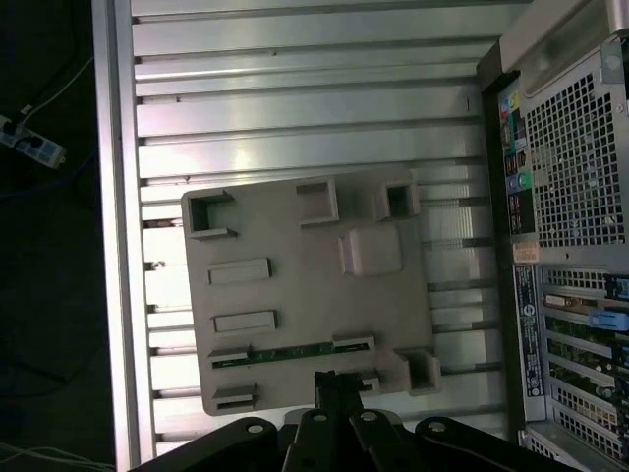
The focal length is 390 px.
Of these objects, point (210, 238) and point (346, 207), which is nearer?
point (210, 238)

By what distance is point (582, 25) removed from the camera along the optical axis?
0.810 feet

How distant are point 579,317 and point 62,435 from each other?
1.381 metres

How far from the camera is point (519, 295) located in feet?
1.151

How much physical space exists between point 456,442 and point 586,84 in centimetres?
25.3

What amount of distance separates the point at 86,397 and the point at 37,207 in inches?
23.31

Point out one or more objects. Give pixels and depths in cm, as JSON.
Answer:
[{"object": "gray tray", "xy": [286, 236], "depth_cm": 35.9}, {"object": "thin green stick", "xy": [294, 352], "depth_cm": 35.3}]

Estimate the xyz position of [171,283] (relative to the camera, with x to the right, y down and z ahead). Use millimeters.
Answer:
(-134, 40, 363)

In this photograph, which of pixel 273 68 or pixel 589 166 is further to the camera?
pixel 273 68

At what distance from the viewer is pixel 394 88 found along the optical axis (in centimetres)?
37.7

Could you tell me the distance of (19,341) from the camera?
114.5cm

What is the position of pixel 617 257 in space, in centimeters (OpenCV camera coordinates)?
(18.5, 1.0, 23.4)

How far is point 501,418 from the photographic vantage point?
364 mm

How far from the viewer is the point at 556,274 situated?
12.64 inches

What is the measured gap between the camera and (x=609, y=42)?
0.735ft

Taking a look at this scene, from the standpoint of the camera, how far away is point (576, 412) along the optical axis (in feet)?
1.001

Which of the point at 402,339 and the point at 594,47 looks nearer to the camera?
the point at 594,47

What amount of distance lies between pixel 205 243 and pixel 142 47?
0.656 feet
